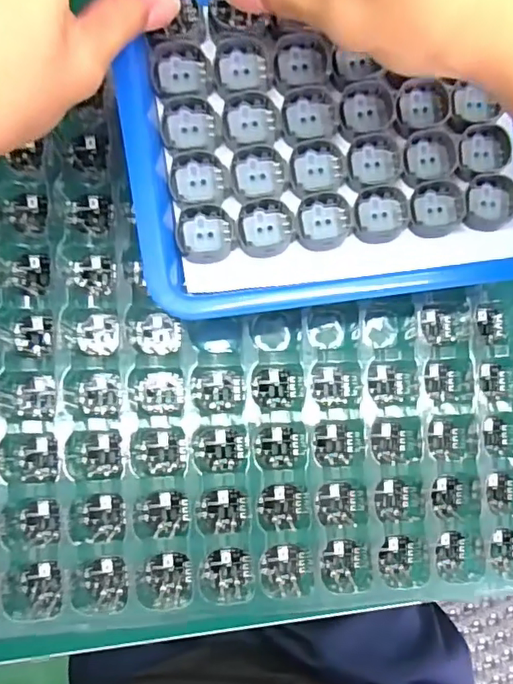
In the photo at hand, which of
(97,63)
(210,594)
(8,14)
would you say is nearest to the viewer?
(8,14)

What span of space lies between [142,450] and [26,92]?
0.544ft

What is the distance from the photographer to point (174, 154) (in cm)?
28.7

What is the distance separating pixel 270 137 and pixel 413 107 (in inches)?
3.02

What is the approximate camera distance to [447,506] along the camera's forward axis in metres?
0.290

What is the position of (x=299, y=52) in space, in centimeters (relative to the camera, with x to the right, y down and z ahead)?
(2.3, -14.1, 29.7)

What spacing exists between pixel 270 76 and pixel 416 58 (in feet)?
0.306

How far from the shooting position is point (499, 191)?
11.39 inches

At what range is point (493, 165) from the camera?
0.295 meters

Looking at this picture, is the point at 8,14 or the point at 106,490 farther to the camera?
the point at 106,490

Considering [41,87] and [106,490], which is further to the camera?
[106,490]

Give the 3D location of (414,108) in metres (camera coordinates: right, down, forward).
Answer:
(0.083, -0.118, 0.296)

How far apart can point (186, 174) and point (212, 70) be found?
0.053m

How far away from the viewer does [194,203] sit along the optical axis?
284 millimetres

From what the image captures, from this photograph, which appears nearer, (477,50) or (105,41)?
(477,50)

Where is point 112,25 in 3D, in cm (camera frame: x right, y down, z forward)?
(-5.6, -12.3, 24.6)

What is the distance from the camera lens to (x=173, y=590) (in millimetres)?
276

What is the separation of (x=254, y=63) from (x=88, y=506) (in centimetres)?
24.0

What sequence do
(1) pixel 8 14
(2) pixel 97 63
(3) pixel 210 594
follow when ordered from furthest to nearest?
(3) pixel 210 594, (2) pixel 97 63, (1) pixel 8 14

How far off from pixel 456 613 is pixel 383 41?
808mm

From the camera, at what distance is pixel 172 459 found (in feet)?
0.960

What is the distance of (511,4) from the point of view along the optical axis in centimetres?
19.8

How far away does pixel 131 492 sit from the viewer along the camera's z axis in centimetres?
26.6
